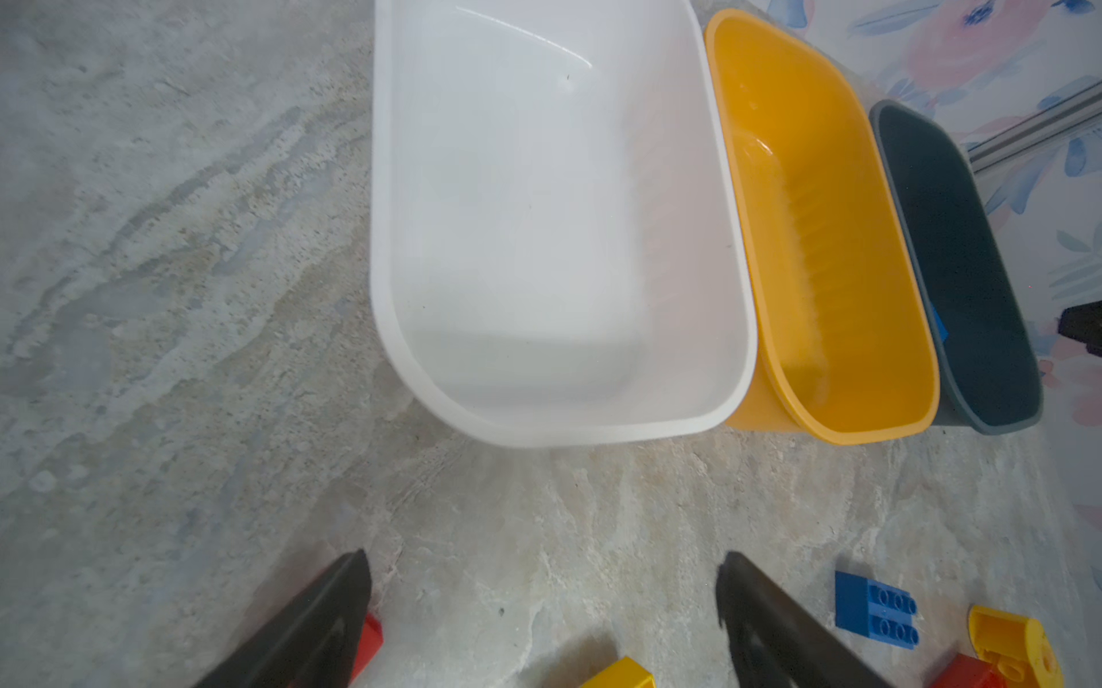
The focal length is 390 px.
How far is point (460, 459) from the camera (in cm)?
17.5
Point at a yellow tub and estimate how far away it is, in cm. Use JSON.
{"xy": [844, 383], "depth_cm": 28.0}
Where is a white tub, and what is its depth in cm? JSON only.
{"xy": [564, 304], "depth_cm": 21.0}
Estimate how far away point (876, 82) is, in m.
0.50
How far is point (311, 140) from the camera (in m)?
0.18
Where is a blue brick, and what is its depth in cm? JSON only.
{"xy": [874, 608], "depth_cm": 24.3}
